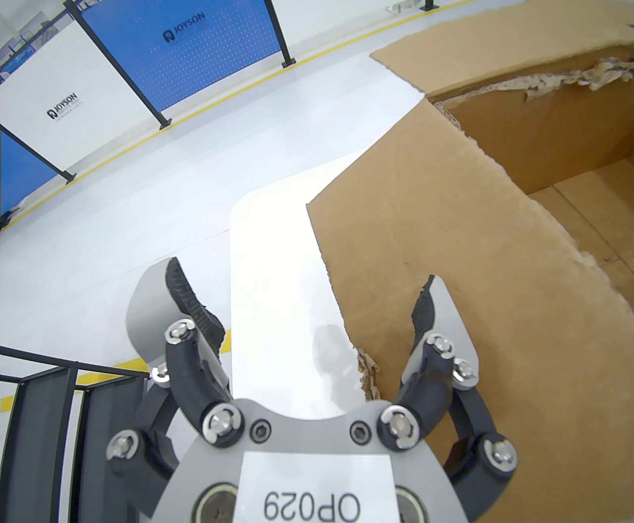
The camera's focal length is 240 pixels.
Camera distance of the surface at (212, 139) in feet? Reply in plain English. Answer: Looking through the camera, the surface at (212, 139) is about 6.4 feet away.
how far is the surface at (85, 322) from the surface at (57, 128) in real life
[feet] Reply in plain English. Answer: Measured point to point, the surface at (57, 128) and the surface at (85, 322) are 7.3 feet apart.
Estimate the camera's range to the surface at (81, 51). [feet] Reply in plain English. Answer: The surface at (81, 51) sits 5.8 feet from the camera.
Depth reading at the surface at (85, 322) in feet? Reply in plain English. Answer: The depth at the surface at (85, 322) is 4.5 feet.
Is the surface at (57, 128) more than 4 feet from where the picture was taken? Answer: yes
